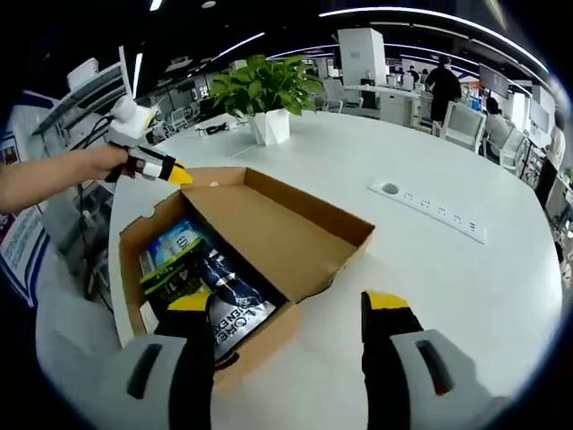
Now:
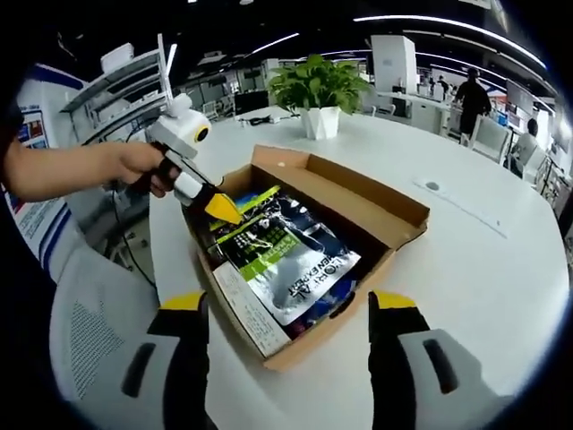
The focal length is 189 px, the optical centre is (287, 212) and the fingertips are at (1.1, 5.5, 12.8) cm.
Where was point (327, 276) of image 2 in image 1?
[236, 329]
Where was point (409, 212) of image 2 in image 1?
[350, 231]
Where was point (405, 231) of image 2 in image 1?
[332, 261]
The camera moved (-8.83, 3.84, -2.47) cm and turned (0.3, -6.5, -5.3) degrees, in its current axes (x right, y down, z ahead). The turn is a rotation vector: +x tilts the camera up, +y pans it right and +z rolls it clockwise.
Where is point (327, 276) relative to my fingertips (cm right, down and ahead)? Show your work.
Same point in image 1: (236, 329)
Lens distortion: too large to triangulate
Depth by eye ≈ 17.8 cm
Right of the camera ≈ 4.0 cm
Down from the camera ≈ 6.4 cm
From the fingertips = (right, down, depth) - fingertips = (4.0, 6.4, 17.8) - (1.1, 5.5, 12.8) = (2.9, 0.9, 5.0) cm
Would the fingertips close on that exact spot? no
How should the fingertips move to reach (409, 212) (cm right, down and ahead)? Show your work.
Same point in image 1: (350, 231)
Lens distortion: too large to triangulate
Depth by eye ≈ 27.0 cm
Right of the camera ≈ 20.6 cm
Down from the camera ≈ 0.1 cm
From the fingertips = (right, down, depth) - fingertips = (20.6, 0.1, 27.0) - (1.1, 5.5, 12.8) = (19.5, -5.4, 14.2) cm
Would the fingertips close on that exact spot? no
